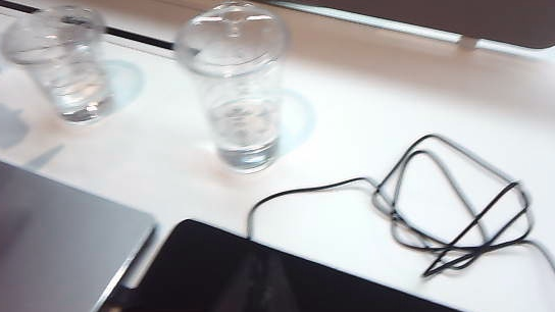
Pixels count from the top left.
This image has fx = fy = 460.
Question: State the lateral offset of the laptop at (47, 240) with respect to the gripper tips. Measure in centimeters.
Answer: 21.4 to the left

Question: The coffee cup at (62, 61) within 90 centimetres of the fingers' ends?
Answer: Yep

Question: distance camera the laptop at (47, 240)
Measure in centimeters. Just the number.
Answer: 39.2

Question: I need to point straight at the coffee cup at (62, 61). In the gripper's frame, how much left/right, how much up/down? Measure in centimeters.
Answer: 23.4 to the left, then 12.5 down

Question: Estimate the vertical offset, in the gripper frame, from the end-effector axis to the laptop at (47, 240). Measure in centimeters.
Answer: 22.7 down

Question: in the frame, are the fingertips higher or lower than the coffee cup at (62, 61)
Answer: Lower

